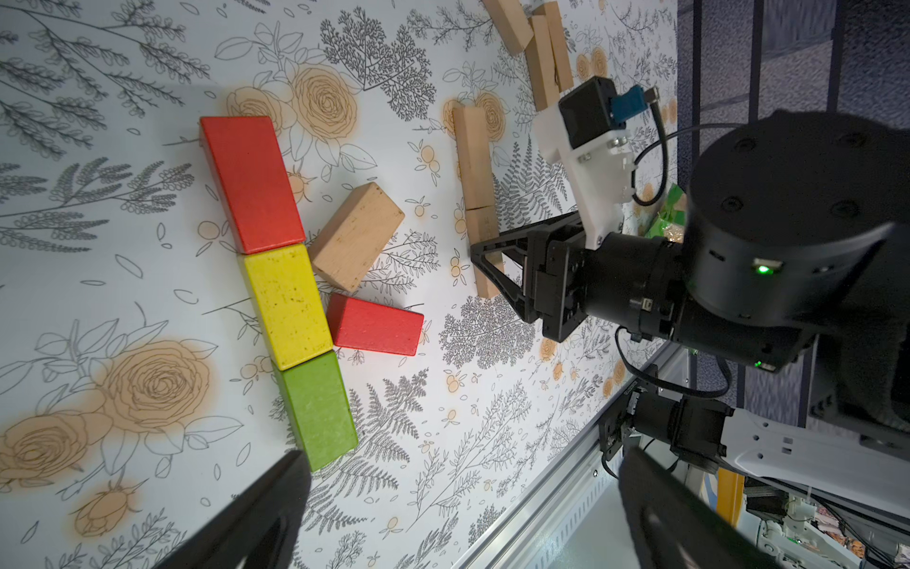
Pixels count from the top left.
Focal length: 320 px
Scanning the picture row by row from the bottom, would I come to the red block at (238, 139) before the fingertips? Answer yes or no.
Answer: No.
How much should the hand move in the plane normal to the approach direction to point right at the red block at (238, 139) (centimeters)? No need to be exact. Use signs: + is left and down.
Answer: +10, -8
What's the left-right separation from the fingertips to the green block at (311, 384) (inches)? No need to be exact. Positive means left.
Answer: +3
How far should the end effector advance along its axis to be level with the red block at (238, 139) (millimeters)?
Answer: 101
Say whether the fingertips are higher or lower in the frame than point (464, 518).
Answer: Higher.
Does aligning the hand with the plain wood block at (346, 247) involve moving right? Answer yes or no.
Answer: No.
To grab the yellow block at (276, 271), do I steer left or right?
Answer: left
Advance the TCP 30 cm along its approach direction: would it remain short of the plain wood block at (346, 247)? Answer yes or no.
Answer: No.
